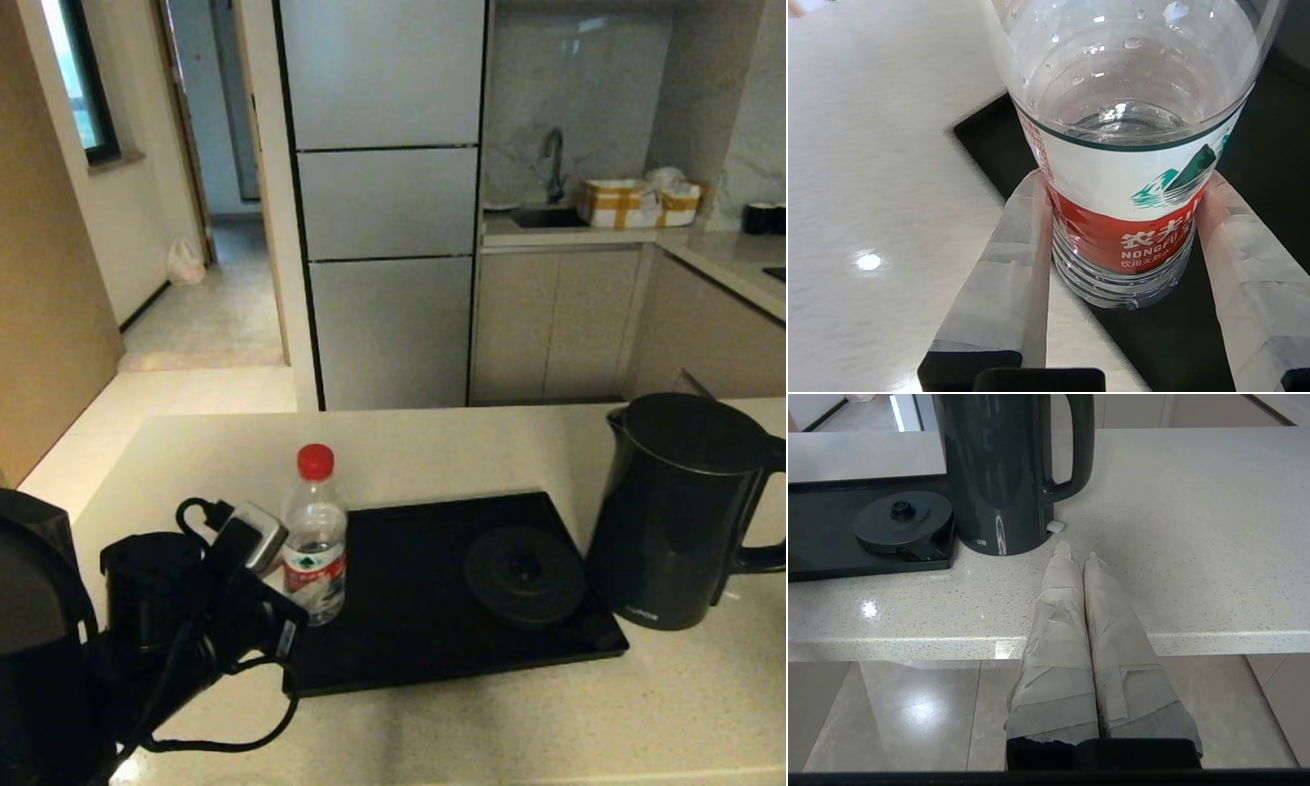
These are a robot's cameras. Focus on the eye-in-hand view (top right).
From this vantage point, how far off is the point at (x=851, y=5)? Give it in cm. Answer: Maybe 53.1 centimetres.
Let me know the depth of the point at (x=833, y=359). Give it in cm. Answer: About 27.1 centimetres from the camera.
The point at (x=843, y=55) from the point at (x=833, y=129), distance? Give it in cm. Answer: Approximately 12.4 centimetres.
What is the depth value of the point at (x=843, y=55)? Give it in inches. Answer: The point at (x=843, y=55) sits about 18.7 inches away.
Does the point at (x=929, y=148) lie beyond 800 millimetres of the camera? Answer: Nope.
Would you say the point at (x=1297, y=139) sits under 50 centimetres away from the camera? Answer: Yep.
